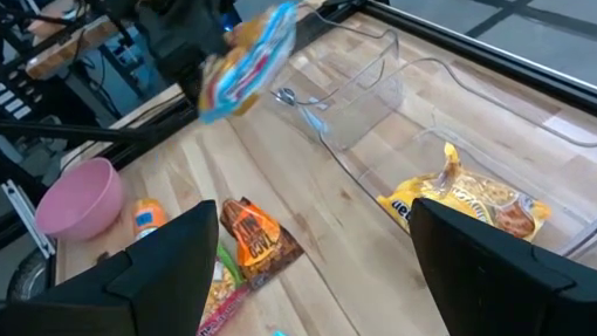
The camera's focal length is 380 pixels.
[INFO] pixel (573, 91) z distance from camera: 45.1 centimetres
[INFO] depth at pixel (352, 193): 49.7 centimetres
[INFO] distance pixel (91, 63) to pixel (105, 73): 10.7 centimetres
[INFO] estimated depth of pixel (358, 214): 47.3 centimetres
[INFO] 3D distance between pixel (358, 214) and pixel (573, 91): 29.0 centimetres
